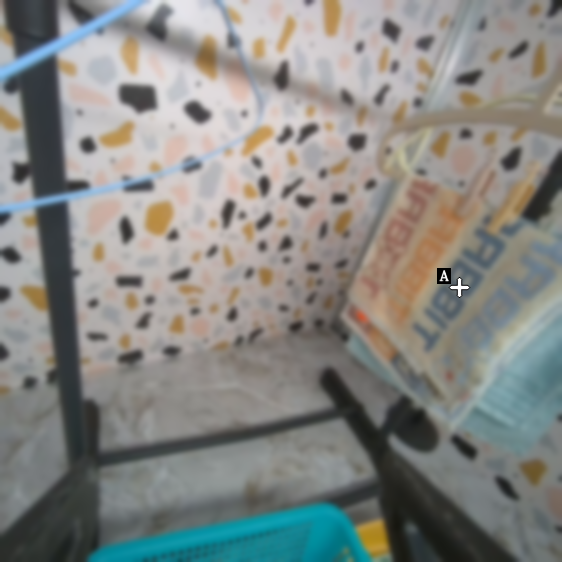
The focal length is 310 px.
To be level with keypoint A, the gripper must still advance 30.4 centimeters.
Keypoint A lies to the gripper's right.
